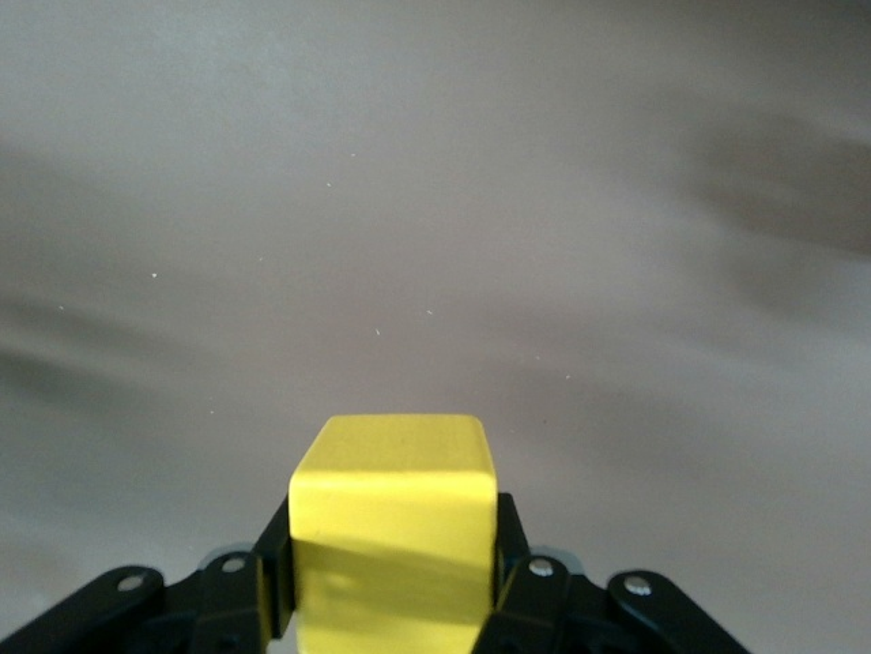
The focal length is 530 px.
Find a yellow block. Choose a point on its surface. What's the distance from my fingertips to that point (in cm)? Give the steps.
Where the fingertips would meet: pixel (404, 521), depth ≈ 16.4 cm
Yellow block: pixel (391, 491), depth ≈ 13.1 cm
Forward = object depth − fingertip depth = 13.1 − 16.4 = -3.3 cm
Right of the fingertips ≈ -0.1 cm
Down from the fingertips ≈ -1.9 cm
Distance = √(forward² + right² + down²) = √((-3.3)² + (-0.1)² + (-1.9)²) = 3.8 cm
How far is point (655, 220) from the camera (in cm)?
47.9
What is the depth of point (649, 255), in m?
0.488
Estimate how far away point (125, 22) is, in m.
0.443
